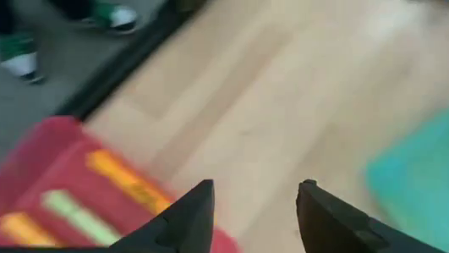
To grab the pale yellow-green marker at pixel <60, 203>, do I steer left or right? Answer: Going by the photo, left.
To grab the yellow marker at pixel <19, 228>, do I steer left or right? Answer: Going by the photo, left.
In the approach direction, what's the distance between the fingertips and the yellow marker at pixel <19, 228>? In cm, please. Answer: 10.0 centimetres forward.
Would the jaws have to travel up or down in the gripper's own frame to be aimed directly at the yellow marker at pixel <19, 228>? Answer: The gripper should go down.
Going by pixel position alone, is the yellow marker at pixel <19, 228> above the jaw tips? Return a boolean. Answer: False.
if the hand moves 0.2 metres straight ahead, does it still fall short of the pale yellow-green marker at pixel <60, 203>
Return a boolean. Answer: False
